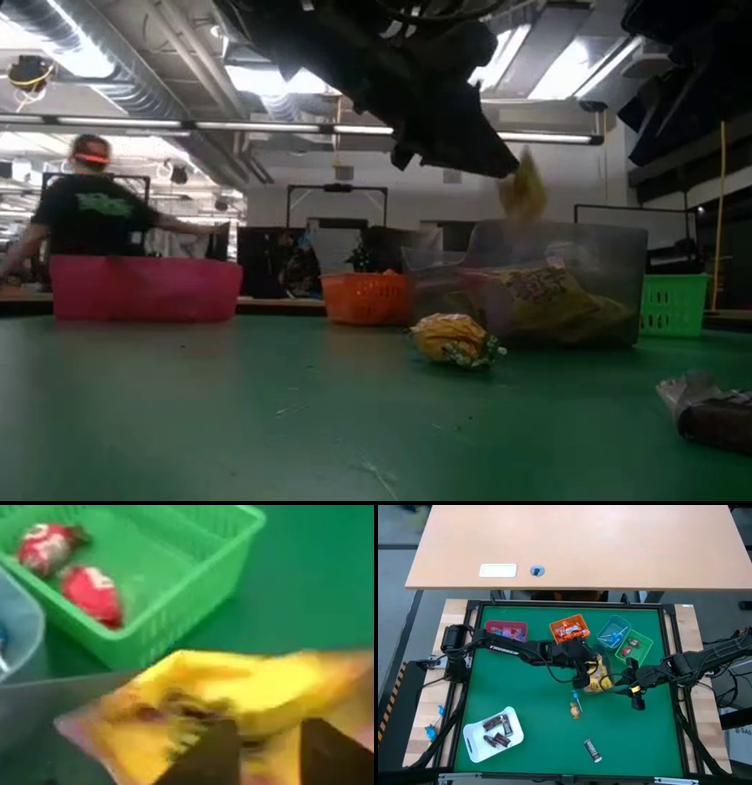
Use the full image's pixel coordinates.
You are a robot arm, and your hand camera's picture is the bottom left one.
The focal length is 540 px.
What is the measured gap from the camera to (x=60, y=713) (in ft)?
0.680

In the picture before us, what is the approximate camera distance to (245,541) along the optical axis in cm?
28.0

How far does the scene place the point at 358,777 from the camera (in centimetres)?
7.7

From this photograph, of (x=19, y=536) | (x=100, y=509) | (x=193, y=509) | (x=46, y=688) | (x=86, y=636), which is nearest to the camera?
(x=46, y=688)

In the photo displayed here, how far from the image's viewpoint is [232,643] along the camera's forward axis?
1.004 feet

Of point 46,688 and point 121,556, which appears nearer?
point 46,688

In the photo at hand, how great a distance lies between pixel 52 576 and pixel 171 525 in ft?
0.261

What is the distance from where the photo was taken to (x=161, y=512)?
0.337 meters

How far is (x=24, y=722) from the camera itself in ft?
0.689

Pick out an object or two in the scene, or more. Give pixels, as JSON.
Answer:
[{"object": "yellow packet", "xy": [235, 702]}]

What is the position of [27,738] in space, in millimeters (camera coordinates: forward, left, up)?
(217, 63, -37)

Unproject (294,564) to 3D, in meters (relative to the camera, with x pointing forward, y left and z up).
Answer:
(0.343, -0.068, 0.051)

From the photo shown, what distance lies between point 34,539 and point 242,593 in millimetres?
130

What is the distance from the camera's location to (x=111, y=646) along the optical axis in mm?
247

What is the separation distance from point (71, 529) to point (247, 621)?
12.9 centimetres

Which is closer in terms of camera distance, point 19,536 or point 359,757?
point 359,757

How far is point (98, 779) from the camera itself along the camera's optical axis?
24.2cm

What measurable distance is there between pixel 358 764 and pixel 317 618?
0.241 metres
